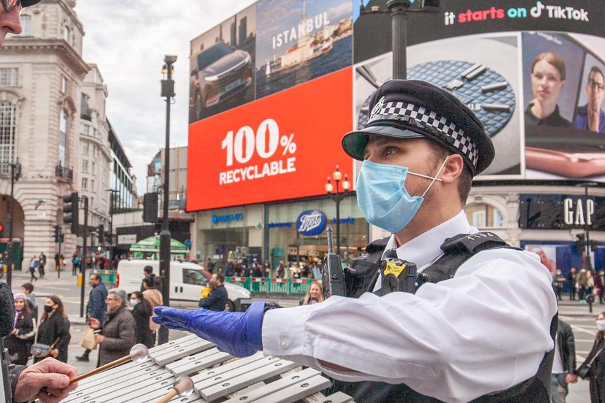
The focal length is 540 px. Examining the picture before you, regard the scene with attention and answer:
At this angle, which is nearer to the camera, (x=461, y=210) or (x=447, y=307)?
(x=447, y=307)

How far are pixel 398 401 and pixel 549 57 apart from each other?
33.5 metres

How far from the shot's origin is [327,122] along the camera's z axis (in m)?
33.5

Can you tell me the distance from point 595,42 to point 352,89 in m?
13.4

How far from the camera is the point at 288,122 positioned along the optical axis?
36.0 m

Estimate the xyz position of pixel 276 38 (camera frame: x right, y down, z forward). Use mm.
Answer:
(-2040, -11640, 38669)

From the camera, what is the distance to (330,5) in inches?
1404

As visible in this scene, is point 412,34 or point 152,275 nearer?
point 152,275

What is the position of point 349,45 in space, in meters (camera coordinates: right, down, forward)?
(2.75, -9.60, 33.86)

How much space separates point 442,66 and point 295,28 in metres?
11.1

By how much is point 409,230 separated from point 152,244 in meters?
34.2

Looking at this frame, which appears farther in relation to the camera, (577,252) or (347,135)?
(577,252)

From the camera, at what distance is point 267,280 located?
98.4ft

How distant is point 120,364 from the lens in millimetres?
2381

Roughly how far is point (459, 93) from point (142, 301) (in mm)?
25144

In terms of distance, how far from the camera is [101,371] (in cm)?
233

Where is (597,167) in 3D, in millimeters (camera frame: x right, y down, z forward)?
(16482, -1874, 32818)

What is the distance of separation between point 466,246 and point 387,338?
2.03 ft

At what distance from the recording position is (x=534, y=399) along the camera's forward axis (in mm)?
1880

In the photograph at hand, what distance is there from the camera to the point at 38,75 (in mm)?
45945

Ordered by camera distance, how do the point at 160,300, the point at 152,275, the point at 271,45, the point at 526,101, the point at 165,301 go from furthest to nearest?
the point at 271,45 > the point at 526,101 > the point at 152,275 > the point at 165,301 > the point at 160,300

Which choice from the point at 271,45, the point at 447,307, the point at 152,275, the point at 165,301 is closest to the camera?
the point at 447,307

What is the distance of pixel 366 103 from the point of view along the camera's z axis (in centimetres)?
255
